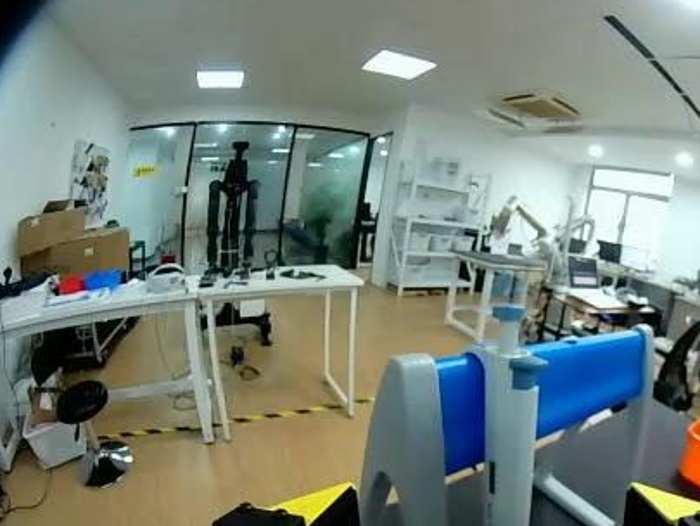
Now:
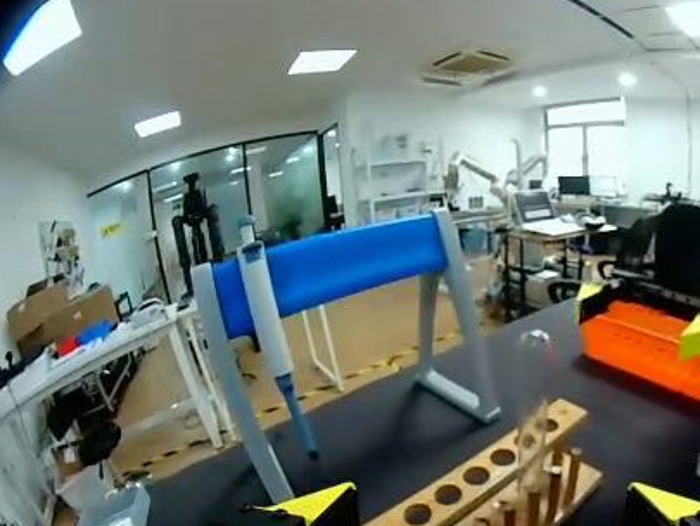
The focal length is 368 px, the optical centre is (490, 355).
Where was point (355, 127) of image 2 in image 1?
[410, 141]
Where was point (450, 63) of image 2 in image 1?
[520, 102]
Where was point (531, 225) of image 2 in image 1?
[577, 292]
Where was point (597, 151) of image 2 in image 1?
[634, 221]
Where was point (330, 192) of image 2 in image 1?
[367, 199]
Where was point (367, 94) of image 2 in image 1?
[430, 111]
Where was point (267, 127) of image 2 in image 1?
[322, 116]
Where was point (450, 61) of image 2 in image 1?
[521, 100]
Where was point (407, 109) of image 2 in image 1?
[463, 137]
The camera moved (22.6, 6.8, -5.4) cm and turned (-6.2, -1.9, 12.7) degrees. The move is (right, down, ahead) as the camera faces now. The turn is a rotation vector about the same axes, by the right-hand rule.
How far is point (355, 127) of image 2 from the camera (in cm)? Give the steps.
Match in image 1: (410, 141)
Lens distortion: too large to triangulate
Depth by eye ≈ 383.2 cm
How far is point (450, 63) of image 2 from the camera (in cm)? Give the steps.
Match in image 1: (520, 102)
Lens distortion: too large to triangulate
Depth by eye ≈ 319.4 cm
